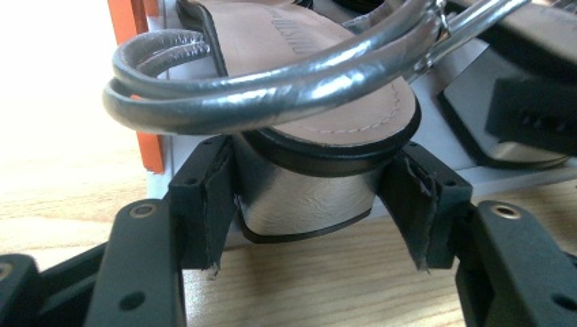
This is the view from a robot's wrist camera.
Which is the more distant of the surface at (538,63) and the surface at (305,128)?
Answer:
surface at (538,63)
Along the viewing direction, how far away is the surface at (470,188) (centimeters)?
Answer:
7.3
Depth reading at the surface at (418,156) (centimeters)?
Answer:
8.8
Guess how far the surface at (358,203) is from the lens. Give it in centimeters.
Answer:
8.9
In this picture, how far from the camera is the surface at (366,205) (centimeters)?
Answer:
9.5
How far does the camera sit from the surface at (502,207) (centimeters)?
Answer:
7.0
